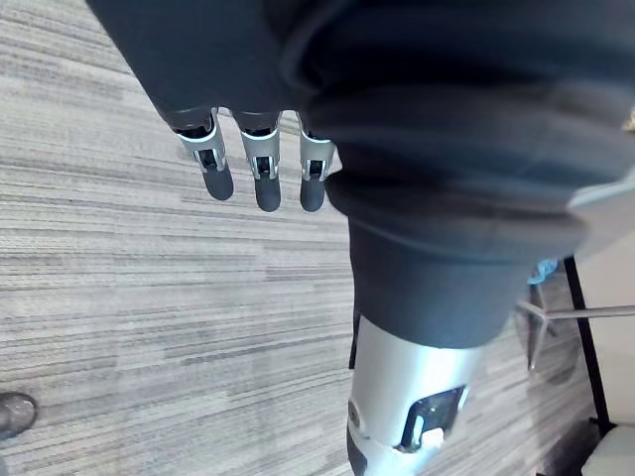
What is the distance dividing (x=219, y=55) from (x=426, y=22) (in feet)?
0.16

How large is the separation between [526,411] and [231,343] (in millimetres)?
1085

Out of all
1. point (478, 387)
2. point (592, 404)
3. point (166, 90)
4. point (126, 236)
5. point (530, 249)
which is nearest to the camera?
point (530, 249)

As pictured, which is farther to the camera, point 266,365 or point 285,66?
point 266,365

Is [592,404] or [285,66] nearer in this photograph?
[285,66]

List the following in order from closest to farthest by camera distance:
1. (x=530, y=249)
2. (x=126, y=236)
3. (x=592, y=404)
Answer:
(x=530, y=249), (x=126, y=236), (x=592, y=404)

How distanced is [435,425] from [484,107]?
0.07 metres

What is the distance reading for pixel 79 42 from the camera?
1.578ft

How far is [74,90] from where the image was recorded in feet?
1.54

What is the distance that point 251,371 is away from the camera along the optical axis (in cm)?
55.3

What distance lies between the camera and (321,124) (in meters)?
0.06

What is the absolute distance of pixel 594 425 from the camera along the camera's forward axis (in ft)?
4.51

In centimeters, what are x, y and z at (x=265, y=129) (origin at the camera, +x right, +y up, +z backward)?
(-2.9, 5.7, -14.4)

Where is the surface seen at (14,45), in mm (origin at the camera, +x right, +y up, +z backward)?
(-465, 303, -433)

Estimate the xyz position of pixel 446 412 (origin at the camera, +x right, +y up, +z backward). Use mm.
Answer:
(28, -38, -69)

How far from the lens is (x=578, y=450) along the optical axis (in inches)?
48.42

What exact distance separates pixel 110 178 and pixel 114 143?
0.195 feet

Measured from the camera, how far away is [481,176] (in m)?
0.05

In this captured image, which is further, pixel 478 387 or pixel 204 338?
pixel 478 387

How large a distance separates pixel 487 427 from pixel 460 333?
1.11 meters

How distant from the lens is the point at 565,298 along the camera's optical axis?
1.45 m

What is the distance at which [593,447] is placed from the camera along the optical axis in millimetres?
1330

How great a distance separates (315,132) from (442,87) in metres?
0.03
